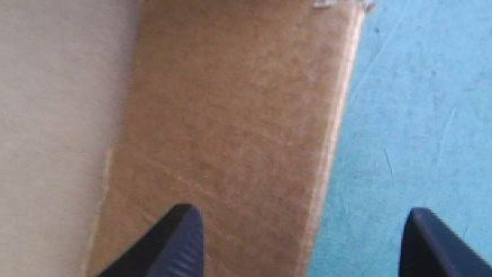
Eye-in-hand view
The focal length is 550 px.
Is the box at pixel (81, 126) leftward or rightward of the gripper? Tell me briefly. The box? left.
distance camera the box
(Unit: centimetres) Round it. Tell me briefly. Depth: 22cm.
